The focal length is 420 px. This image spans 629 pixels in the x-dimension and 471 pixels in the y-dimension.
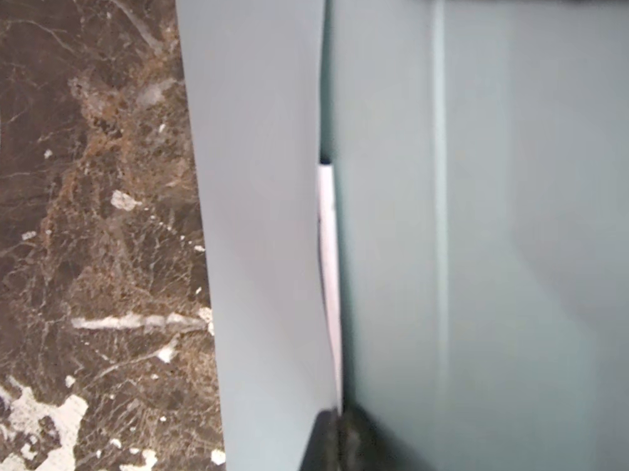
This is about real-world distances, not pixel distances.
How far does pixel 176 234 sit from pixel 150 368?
5.8cm

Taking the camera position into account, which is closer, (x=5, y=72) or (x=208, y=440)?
(x=5, y=72)

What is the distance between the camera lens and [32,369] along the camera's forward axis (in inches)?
7.83

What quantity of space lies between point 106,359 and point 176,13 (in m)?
0.135

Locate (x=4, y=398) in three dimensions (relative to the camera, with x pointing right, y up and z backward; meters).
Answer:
(-0.139, -0.068, -0.206)

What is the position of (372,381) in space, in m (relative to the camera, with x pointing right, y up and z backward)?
(0.012, -0.028, -0.088)

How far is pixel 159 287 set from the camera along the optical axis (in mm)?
176

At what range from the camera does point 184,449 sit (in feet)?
0.646

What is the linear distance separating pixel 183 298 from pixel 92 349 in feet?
0.161

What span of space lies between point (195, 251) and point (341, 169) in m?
0.102

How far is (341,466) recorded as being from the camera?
79 millimetres

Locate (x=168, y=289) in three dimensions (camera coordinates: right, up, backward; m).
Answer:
(-0.058, -0.019, -0.175)

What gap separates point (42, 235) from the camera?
7.01 inches

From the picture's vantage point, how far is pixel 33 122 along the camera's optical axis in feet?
0.540

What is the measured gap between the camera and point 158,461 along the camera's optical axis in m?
0.201

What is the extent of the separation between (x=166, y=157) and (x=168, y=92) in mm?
22

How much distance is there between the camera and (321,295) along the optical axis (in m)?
0.100

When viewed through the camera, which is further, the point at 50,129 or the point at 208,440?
the point at 208,440

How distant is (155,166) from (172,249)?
1.22 inches

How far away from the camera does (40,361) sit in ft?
0.645
